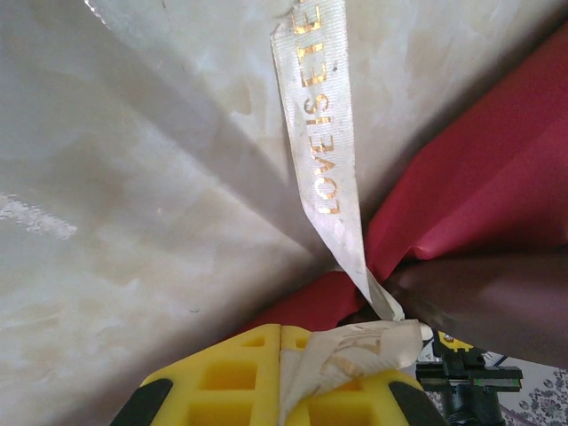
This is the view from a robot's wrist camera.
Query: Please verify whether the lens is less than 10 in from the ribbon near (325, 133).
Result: yes
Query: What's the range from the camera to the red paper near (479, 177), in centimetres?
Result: 17.5 cm
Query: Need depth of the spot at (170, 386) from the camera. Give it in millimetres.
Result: 62 mm
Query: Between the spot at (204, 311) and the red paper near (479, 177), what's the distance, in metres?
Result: 0.157 m
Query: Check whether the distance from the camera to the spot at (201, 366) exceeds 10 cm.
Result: no
